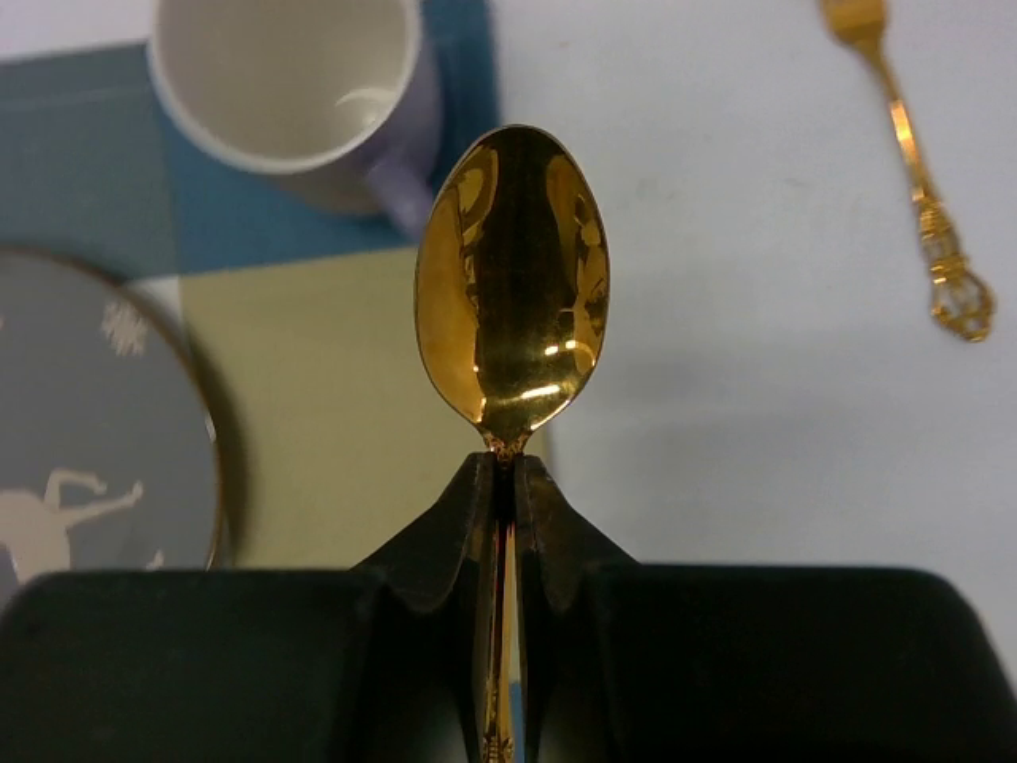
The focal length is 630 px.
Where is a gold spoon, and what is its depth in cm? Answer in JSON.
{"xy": [514, 250], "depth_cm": 13.0}
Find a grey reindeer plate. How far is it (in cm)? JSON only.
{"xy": [107, 436], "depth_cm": 27.7}
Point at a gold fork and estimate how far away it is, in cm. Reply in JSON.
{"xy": [962, 298], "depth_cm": 26.9}
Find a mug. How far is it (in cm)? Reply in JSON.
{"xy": [312, 96], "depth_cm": 23.5}
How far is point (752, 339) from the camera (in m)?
0.273
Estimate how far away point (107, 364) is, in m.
0.275
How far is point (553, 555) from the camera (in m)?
0.085
